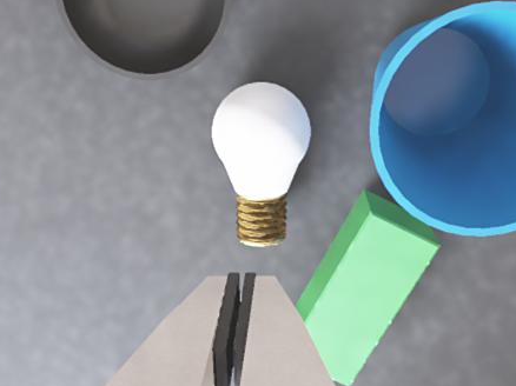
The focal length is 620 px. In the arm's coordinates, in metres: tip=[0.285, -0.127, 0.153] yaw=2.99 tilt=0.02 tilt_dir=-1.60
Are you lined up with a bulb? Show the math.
Bulb: at (260, 155)
Going straight down, the gripper lands at: (274, 112)
Error right in the picture ≈ -0.006 m
Error up in the picture ≈ -0.019 m
Picture right, in the arm's axes = (cos(yaw), sin(yaw)) = (cos(2.99), sin(2.99)) = (-0.989, 0.151)
Picture up, in the arm's axes = (-sin(yaw), cos(yaw)) = (-0.151, -0.989)
Move = error right × picture right + error up × picture up = -0.006 × (-0.989, 0.151) + (-0.019) × (-0.151, -0.989) = (0.009, 0.018) m
Goal = tip + move = (0.285, -0.127) + (0.009, 0.018) = (0.294, -0.109) m
Distance to move = √(0.009² + 0.018²) = 0.02012 m
Lined up (within 0.02 m)? 0.02012 ≥ 0.02, so no
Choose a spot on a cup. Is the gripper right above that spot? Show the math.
Cup: at (488, 117)
Going straight down, the gripper lands at: (274, 112)
Error right in the picture ≈ 0.104 m
Error up in the picture ≈ -0.007 m
Picture right, in the arm's axes = (cos(yaw), sin(yaw)) = (cos(2.99), sin(2.99)) = (-0.989, 0.151)
Picture up, in the arm's axes = (-sin(yaw), cos(yaw)) = (-0.151, -0.989)
Move = error right × picture right + error up × picture up = 0.104 × (-0.989, 0.151) + (-0.007) × (-0.151, -0.989) = (-0.102, 0.023) m
Goal = tip + move = (0.285, -0.127) + (-0.102, 0.023) = (0.183, -0.104) m
Distance to move = √((-0.102)² + 0.023²) = 0.105 m
Lined up (within 0.02 m)? 0.105 ≥ 0.02, so no
